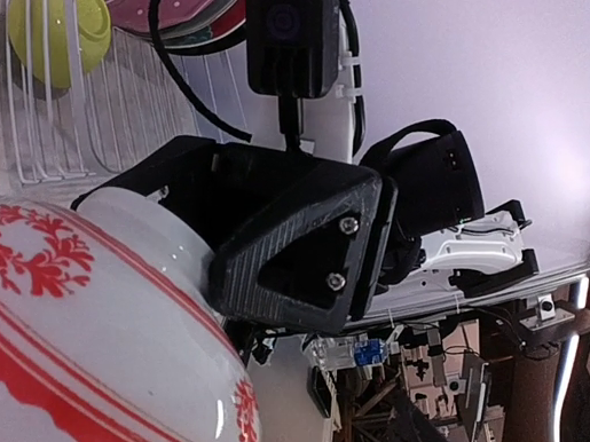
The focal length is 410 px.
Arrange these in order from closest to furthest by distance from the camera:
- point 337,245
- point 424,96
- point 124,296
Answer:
1. point 124,296
2. point 337,245
3. point 424,96

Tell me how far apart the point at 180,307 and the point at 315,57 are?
0.116 metres

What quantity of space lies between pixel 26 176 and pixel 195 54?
259 millimetres

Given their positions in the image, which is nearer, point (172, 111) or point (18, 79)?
point (18, 79)

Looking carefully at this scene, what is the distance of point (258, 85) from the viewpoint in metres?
0.164

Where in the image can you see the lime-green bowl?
[57,29]

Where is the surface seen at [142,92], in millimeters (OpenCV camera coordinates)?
(-204, -174, 500)

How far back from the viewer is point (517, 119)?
643mm

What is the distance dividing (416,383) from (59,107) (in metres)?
3.916

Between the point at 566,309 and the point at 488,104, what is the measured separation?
519 mm

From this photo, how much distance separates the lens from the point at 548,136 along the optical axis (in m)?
0.648

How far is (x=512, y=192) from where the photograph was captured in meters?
0.712

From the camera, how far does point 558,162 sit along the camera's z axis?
0.667 m

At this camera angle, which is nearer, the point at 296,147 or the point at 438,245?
the point at 296,147

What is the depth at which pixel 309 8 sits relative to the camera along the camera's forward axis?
144 mm

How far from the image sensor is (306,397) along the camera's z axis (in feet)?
2.776

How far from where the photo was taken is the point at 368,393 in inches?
146.67

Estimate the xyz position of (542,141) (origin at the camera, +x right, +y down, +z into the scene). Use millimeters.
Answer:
(466, -148, 655)
